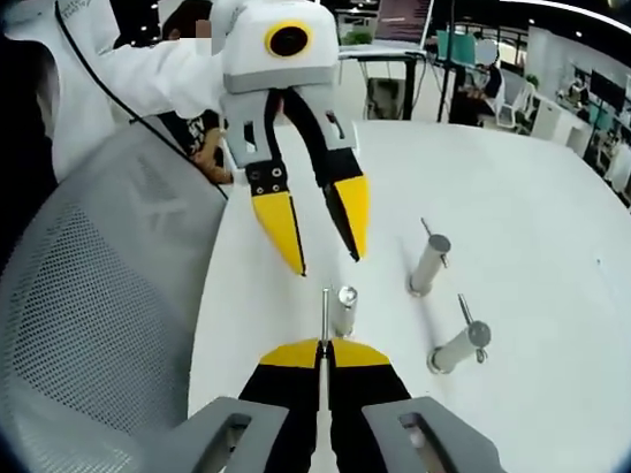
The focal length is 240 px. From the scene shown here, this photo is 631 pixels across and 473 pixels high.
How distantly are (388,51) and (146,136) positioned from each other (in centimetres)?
57.0

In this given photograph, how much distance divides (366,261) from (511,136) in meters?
0.691

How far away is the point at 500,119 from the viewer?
5.235 feet

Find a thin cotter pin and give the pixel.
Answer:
(325, 317)

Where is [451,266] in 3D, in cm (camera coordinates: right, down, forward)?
(14.6, 3.3, 22.9)

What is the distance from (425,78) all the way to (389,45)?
143.1 centimetres

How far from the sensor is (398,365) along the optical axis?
168 millimetres

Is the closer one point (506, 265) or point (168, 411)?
point (168, 411)

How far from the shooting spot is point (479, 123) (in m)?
1.747

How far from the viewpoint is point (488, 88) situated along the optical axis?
1464mm

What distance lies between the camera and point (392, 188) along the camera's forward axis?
0.327 meters

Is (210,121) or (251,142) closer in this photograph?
(251,142)

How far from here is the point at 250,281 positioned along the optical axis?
23.3cm

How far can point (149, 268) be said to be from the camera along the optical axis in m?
0.207

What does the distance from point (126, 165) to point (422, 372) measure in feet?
1.154

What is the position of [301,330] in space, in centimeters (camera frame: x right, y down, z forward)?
(-1.2, 8.0, 19.5)

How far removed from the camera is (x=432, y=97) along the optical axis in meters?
1.647

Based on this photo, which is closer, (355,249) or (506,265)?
(355,249)
